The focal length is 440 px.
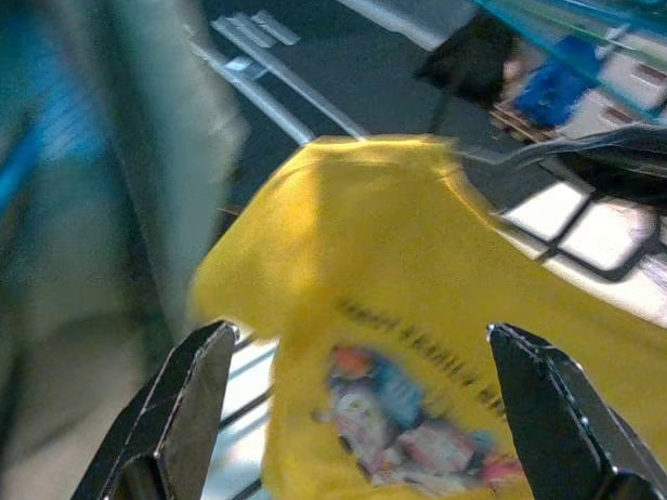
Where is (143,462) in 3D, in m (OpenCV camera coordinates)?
(-0.030, 0.033, 0.068)

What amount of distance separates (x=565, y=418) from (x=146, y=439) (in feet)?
0.239

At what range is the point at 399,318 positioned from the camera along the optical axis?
13.90 inches

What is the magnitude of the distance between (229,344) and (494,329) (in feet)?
0.226

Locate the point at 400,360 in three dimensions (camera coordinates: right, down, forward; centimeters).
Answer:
(5.7, 9.5, 37.4)

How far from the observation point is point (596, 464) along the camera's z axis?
7.0 centimetres

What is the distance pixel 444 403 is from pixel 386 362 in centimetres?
5.9

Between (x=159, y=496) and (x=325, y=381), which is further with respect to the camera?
(x=325, y=381)

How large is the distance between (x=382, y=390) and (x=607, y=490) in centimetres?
34.5

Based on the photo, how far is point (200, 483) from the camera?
8.7cm

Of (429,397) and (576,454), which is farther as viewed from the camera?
(429,397)

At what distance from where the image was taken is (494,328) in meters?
0.116

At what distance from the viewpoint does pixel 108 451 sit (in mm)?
70

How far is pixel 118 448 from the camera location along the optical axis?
0.070 meters

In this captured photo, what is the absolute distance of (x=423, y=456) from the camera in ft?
1.302

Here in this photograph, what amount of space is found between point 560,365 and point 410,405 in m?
0.322

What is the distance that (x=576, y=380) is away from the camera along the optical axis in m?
0.084

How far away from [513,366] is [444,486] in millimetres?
350

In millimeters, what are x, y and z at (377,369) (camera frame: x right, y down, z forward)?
(40, 108, 395)

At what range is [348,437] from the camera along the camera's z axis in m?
0.459
